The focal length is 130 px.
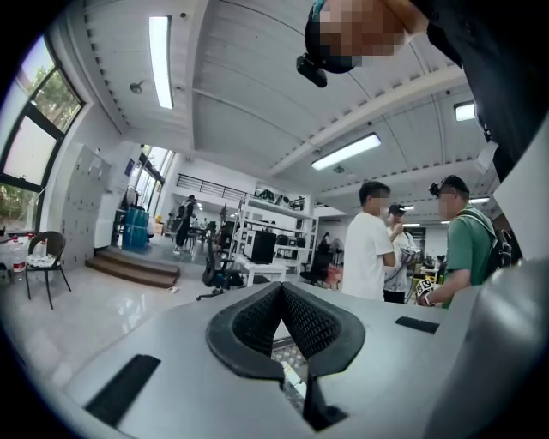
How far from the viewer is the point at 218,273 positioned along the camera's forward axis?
1687 mm

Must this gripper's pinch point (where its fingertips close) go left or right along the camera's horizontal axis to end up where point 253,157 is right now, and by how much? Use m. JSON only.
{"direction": "left", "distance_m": 0.512}

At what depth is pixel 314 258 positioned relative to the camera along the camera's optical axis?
121.45 inches

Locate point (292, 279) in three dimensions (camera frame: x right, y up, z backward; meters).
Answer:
(0.398, -1.472, -2.962)

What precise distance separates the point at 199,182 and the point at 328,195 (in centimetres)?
532.0

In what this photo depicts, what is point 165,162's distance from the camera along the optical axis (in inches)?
178.04

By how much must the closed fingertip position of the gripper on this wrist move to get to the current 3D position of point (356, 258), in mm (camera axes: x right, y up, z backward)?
(547, -224, -687)

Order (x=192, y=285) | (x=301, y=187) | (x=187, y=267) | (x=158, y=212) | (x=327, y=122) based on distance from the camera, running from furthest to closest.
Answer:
(x=158, y=212) > (x=301, y=187) > (x=187, y=267) > (x=192, y=285) > (x=327, y=122)

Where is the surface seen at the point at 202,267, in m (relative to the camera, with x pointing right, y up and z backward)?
(-1.776, -1.191, -2.766)

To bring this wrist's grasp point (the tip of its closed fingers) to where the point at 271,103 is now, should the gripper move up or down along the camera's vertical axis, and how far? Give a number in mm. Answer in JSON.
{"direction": "up", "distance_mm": 1531}

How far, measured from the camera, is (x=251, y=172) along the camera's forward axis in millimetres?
2972

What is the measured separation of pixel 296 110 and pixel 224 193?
4.963m

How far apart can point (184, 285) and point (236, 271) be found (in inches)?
43.92

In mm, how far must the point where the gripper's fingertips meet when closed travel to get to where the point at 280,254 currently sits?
5457

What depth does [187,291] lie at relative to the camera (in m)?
1.628

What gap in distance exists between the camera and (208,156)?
8.116 feet

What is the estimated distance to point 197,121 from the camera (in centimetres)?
163.8

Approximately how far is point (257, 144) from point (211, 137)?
90.9 centimetres

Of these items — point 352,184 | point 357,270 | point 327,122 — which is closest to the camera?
point 357,270

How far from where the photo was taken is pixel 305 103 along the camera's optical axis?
125.7 centimetres

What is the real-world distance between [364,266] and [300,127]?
1.931 meters

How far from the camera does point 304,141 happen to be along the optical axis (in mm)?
1920

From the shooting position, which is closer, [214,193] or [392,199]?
[392,199]

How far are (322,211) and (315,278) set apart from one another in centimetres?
305.8

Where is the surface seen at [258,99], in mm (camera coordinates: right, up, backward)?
(-225, 1510, -1274)

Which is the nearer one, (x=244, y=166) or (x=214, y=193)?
(x=244, y=166)

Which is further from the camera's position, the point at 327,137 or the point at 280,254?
the point at 280,254
